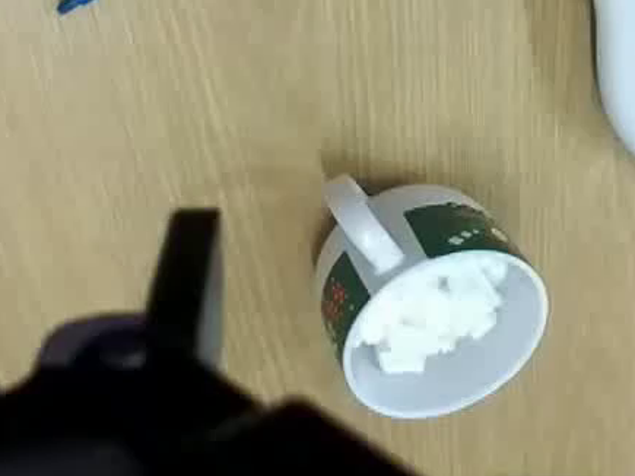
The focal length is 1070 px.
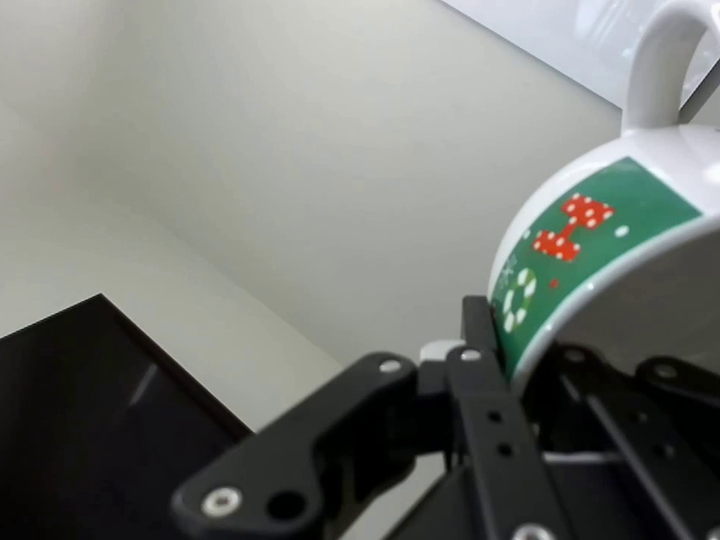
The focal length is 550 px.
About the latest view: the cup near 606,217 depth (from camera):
11.7 centimetres.
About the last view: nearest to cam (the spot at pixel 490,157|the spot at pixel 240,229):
The spot at pixel 490,157.
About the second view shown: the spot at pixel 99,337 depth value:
120.8 centimetres.
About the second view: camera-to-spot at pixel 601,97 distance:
102.1 centimetres.
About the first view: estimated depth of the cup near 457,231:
57.5 centimetres.
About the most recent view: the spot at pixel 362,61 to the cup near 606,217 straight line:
117.8 centimetres.
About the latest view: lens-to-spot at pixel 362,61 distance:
120.6 centimetres.
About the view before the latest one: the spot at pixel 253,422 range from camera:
9.8 centimetres.
